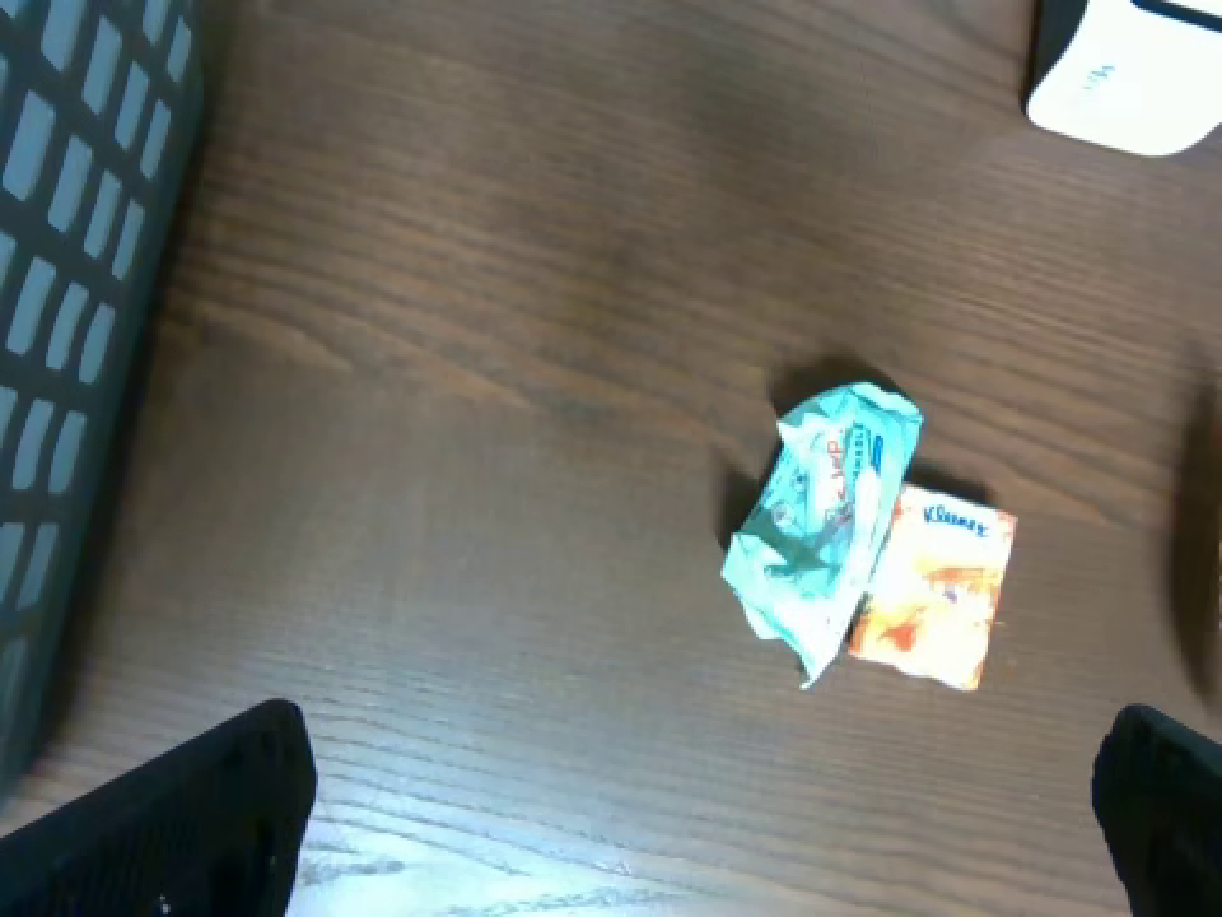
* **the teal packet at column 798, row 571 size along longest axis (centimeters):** 10.6
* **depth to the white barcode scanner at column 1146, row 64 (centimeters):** 34.4
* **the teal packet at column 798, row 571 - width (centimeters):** 4.8
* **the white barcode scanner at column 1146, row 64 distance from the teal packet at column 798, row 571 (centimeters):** 25.9
